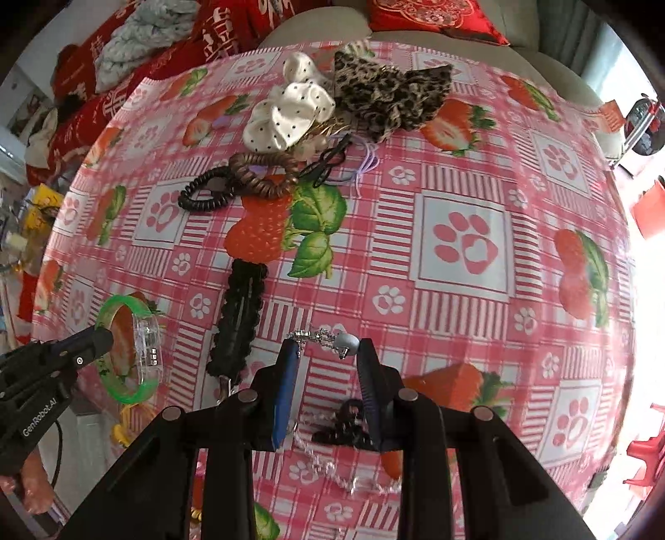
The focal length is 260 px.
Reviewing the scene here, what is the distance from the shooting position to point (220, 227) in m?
0.184

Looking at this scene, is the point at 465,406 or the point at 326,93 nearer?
the point at 465,406

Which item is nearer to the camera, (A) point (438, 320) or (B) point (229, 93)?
(A) point (438, 320)

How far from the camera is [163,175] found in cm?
21.6

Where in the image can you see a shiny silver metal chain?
[320, 334]

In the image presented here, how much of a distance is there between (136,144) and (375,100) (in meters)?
0.329

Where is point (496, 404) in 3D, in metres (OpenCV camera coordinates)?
(0.110, 0.077, 0.124)

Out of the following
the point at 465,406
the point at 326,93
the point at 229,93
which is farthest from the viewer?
the point at 229,93

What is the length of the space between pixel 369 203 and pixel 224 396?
0.542 feet

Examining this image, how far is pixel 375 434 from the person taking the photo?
2.67 inches

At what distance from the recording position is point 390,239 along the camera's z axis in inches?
6.40

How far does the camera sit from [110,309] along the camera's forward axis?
0.144 metres

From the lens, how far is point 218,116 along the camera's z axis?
22.5 cm

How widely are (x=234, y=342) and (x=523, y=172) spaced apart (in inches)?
10.52

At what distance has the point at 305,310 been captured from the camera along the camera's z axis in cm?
15.9

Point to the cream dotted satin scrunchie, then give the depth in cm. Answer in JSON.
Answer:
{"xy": [291, 114], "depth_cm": 16.4}

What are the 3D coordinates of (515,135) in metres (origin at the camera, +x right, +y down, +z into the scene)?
(0.185, -0.145, 0.167)

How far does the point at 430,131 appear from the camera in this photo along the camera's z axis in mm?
179

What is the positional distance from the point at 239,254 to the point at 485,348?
17.8 centimetres
